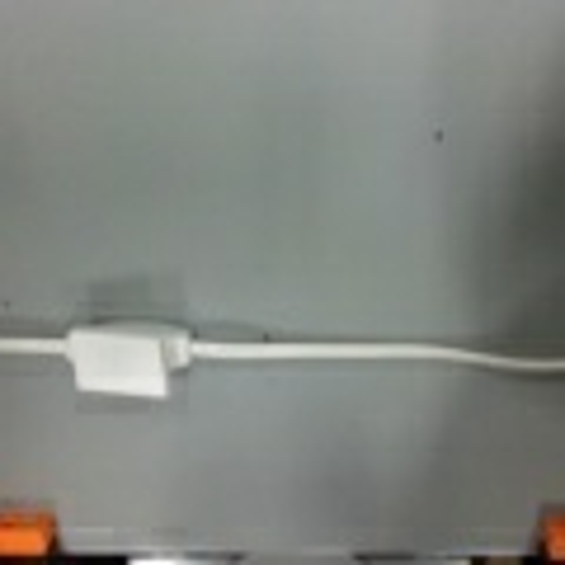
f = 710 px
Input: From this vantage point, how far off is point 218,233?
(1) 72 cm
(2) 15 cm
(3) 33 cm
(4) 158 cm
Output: (3)
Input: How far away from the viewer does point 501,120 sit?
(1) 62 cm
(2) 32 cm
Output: (2)
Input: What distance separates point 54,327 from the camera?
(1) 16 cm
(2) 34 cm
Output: (2)
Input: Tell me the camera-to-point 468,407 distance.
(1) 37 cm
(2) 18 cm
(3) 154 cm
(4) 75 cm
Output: (1)
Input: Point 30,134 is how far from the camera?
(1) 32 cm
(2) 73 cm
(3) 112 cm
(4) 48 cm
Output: (1)
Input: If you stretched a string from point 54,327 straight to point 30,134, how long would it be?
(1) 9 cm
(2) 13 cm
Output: (1)
